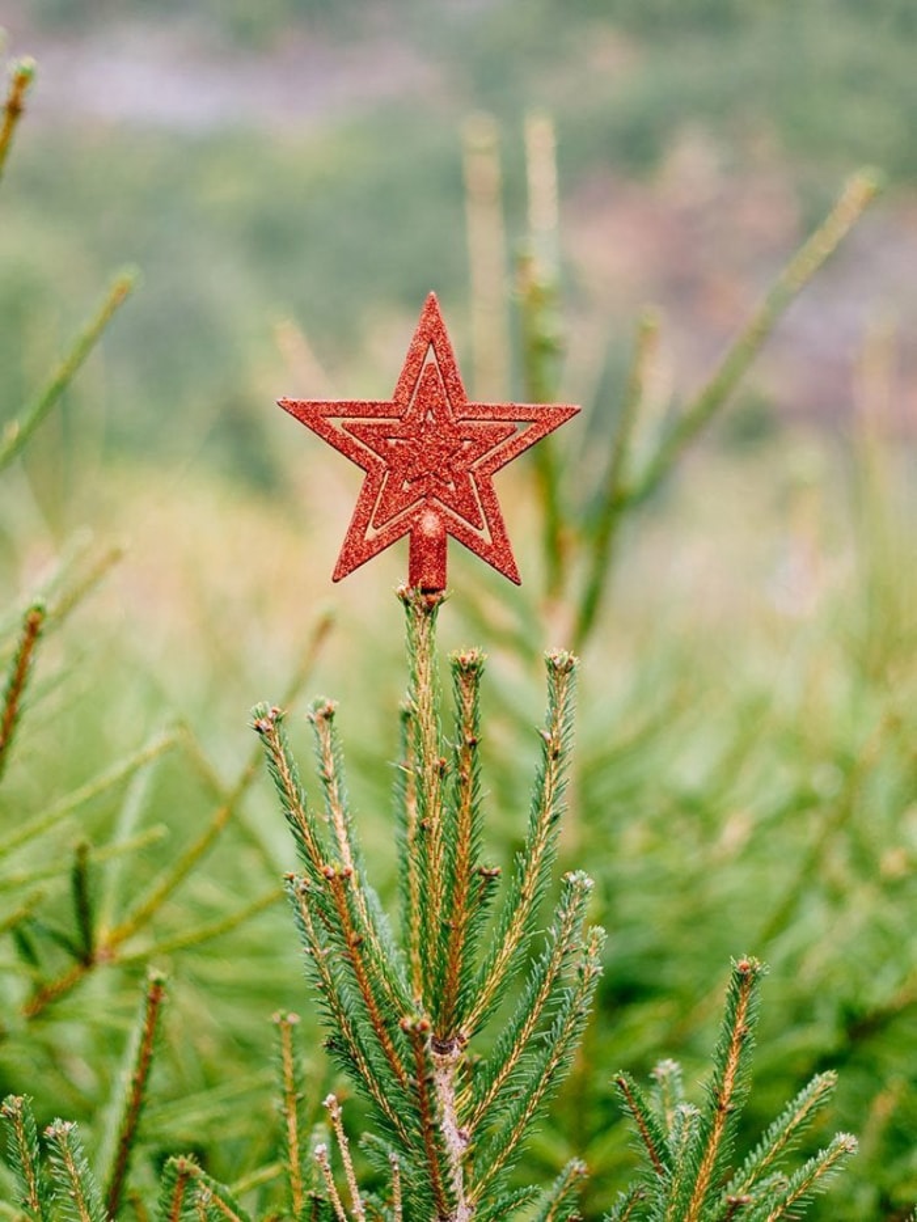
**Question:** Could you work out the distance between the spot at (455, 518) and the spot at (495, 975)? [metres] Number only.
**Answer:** 0.247

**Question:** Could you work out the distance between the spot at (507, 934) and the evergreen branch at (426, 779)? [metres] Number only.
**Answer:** 0.091

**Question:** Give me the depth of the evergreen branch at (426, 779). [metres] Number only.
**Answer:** 0.874

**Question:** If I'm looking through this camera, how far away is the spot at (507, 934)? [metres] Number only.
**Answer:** 0.890

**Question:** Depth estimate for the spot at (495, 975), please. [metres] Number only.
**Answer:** 0.891

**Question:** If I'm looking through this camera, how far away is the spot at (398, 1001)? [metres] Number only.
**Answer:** 0.863

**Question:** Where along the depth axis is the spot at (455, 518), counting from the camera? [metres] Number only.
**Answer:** 0.960

